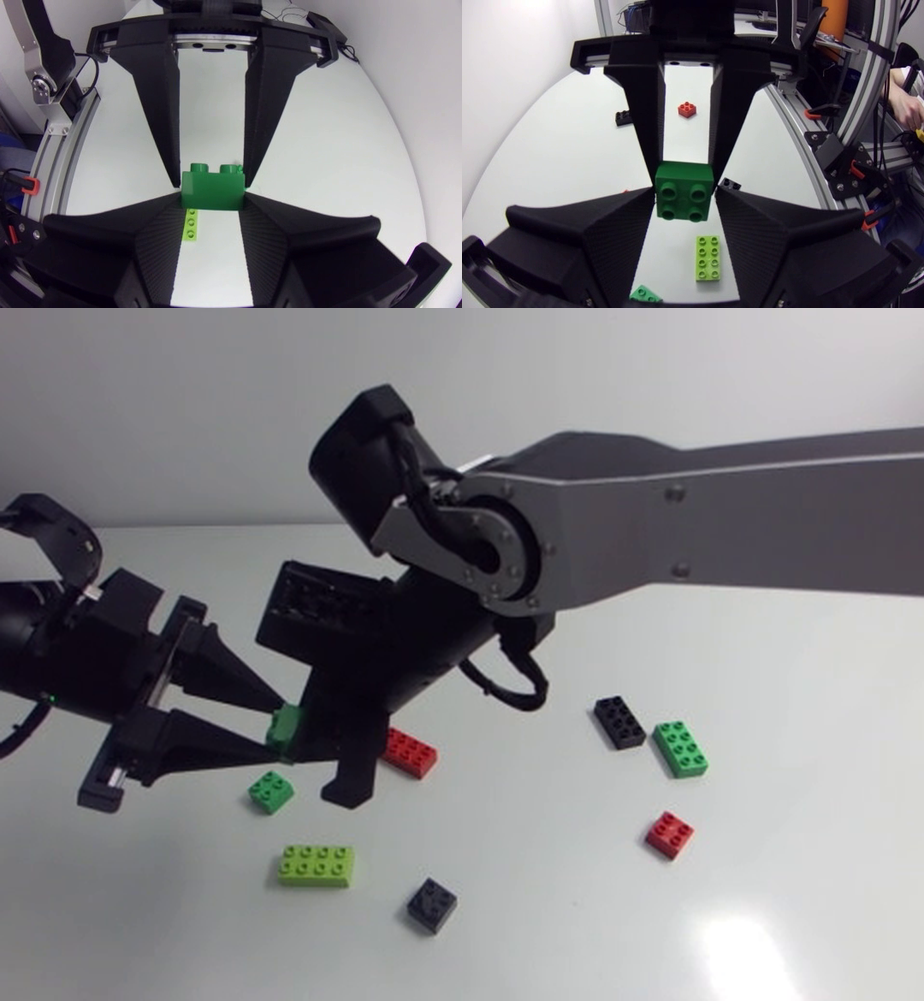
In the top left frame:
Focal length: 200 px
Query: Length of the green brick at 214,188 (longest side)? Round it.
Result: About 0.03 meters
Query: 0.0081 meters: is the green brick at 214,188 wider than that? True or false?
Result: True
